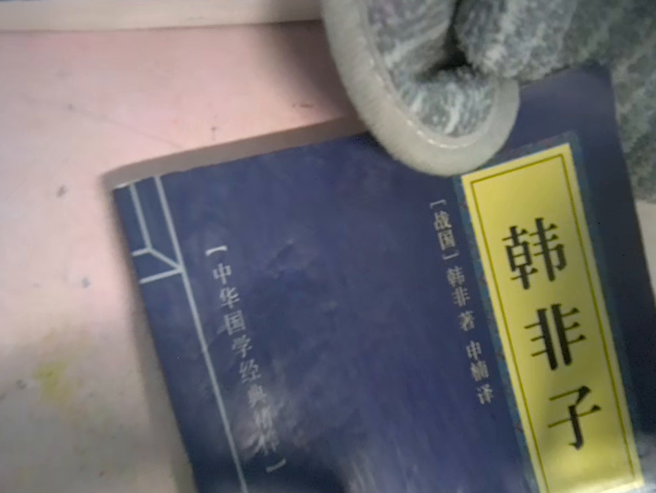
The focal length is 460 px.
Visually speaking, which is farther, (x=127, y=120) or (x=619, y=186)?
(x=619, y=186)

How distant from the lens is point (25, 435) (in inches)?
3.23

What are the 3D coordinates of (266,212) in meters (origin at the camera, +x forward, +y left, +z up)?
(0.100, 0.014, 0.006)

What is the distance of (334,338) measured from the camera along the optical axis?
0.102m

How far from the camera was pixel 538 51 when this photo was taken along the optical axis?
114 mm

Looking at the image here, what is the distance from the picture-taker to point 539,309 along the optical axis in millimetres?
115

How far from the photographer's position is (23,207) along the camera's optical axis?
8.9cm

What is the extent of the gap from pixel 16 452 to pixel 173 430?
3.0cm

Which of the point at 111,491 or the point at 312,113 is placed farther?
the point at 312,113

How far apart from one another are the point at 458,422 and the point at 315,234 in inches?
2.05

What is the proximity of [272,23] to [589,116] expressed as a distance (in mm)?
80

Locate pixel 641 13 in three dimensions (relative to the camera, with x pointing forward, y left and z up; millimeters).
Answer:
(118, -69, 48)

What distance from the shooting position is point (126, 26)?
0.103 m

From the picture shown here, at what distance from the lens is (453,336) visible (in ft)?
0.359

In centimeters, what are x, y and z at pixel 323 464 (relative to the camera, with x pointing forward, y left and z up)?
(9.8, 0.1, -4.5)

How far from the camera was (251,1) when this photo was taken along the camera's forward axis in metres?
0.110

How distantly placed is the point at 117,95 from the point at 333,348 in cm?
7.1

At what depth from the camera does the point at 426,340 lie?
0.353 feet

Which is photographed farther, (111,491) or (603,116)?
(603,116)

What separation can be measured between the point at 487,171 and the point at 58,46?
0.325 feet
